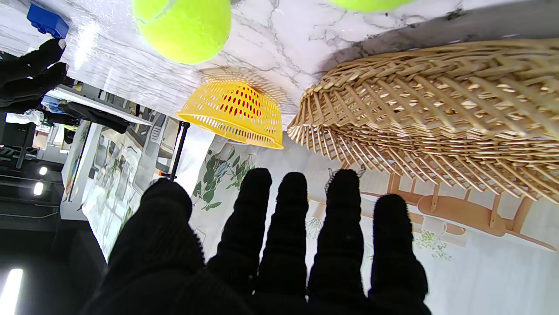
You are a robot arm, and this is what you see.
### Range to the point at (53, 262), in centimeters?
408.5 centimeters

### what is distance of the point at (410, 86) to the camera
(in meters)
0.157 meters

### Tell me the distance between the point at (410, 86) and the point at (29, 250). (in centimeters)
611.5 centimeters

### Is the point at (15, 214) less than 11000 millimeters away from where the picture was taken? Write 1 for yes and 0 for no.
1

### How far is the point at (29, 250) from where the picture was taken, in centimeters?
411.5 centimeters

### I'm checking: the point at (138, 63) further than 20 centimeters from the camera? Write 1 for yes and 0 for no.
1

